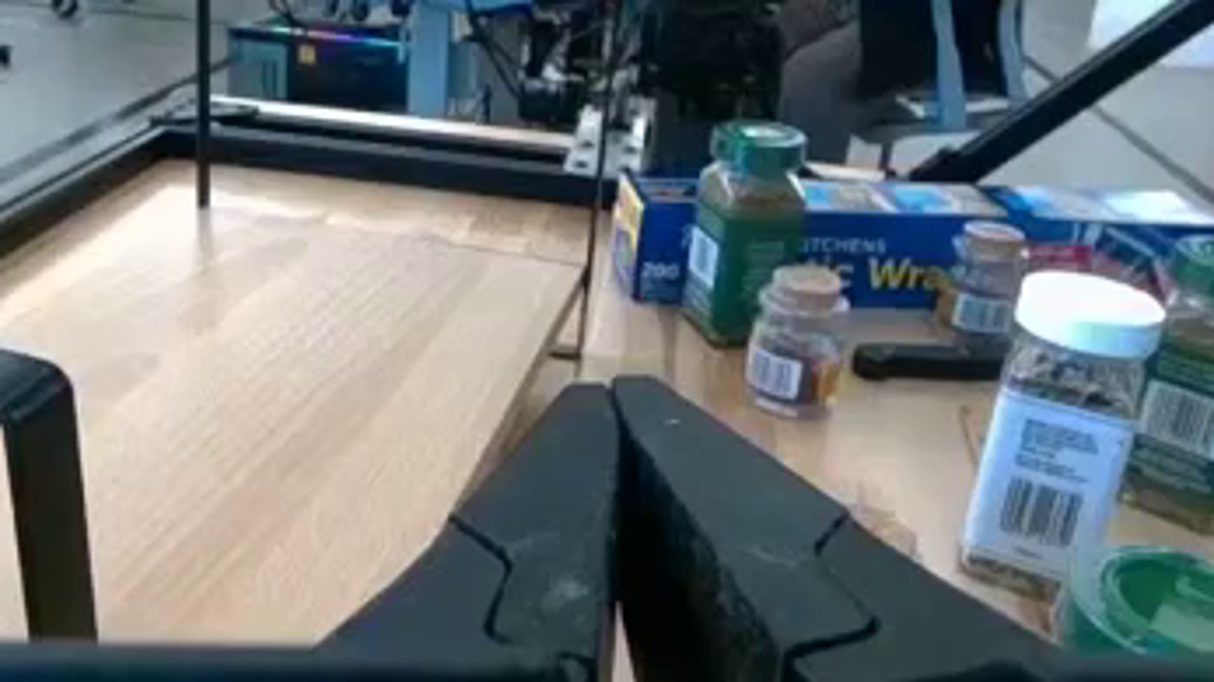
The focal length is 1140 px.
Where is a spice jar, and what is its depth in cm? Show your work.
Location: (1089, 323)
Endpoints: (1020, 589), (1098, 277)
Span in the image = sqrt((1098 - 1020)**2 + (589 - 277)**2) = 322 px
Real span ~ 11.2 cm
Depth = focal length * real span / span in the image = 1140 * 11.2 / 322 = 39.7 cm
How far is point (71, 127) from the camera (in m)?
3.015
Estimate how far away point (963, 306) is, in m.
0.592
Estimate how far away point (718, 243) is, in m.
0.554
